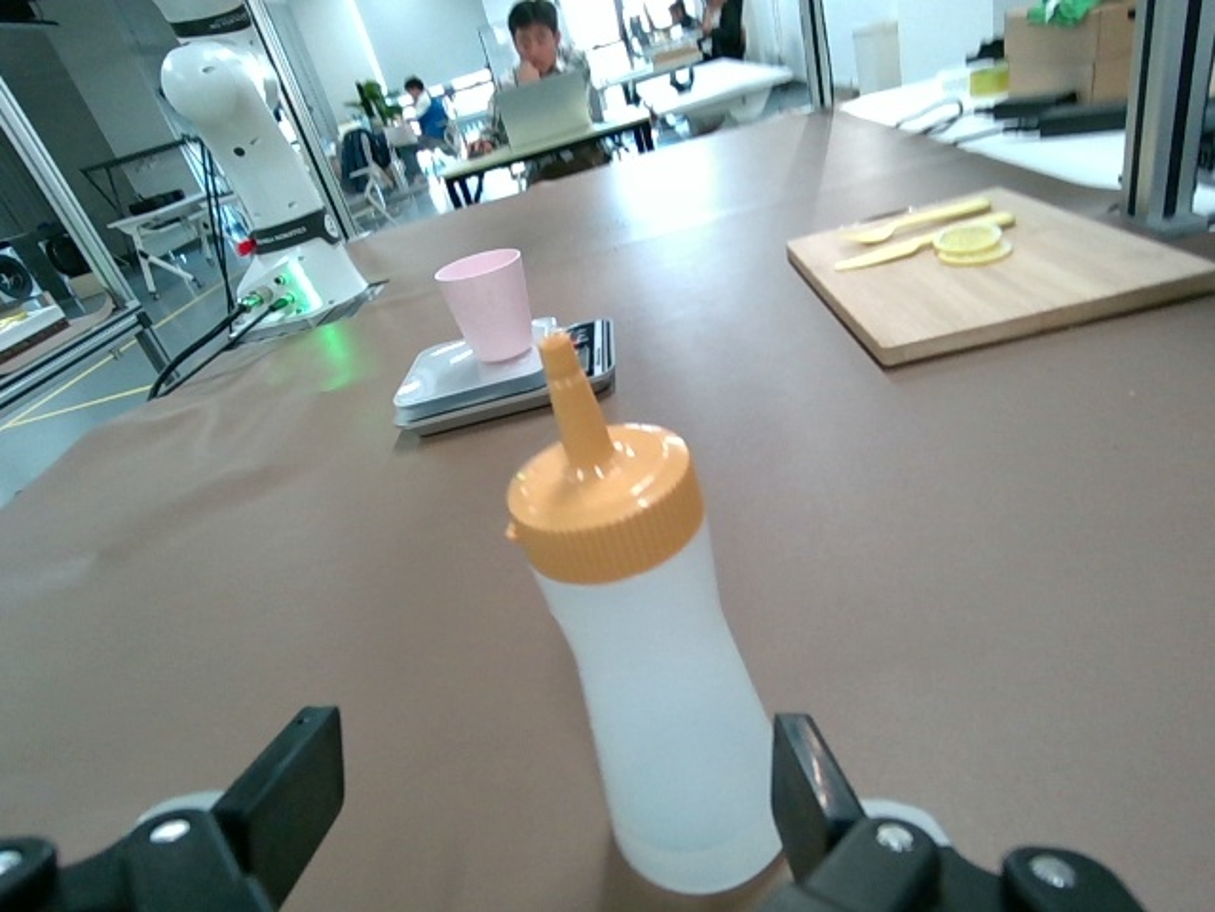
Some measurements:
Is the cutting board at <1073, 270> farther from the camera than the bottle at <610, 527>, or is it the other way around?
the cutting board
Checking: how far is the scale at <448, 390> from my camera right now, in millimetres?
635 mm
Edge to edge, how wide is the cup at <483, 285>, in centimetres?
6.6 cm
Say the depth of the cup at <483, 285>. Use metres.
0.611 m
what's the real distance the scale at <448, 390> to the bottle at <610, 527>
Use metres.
0.479 m
